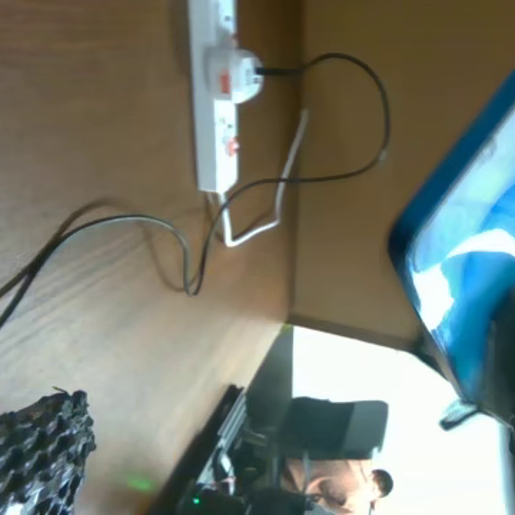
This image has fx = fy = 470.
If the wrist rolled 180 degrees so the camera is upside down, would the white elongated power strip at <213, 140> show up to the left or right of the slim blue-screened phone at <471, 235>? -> right
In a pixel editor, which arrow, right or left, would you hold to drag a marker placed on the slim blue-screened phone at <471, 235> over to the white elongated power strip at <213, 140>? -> left
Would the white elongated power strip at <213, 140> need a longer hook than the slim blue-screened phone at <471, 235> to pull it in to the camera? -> yes
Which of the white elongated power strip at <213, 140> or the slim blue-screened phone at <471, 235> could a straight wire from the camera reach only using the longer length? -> the white elongated power strip
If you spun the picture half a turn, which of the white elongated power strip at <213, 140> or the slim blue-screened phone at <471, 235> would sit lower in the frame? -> the white elongated power strip
